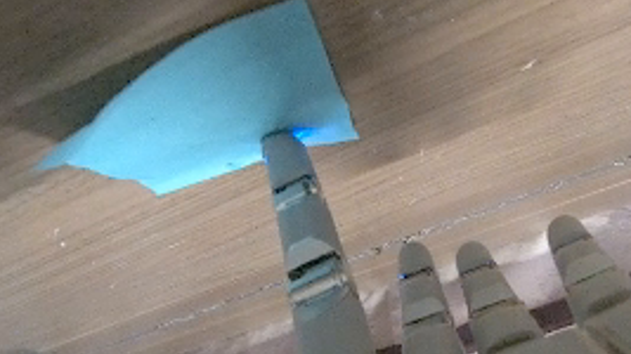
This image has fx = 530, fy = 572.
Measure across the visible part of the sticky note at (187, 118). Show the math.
True size ≈ 8.2 cm
Opposite edges: (61, 166), (331, 65)
Apparent size = √((331 − 61)² + (166 − 65)²) = 288 px
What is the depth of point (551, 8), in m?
0.146
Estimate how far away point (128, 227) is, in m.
0.216
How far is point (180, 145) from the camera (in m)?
0.152
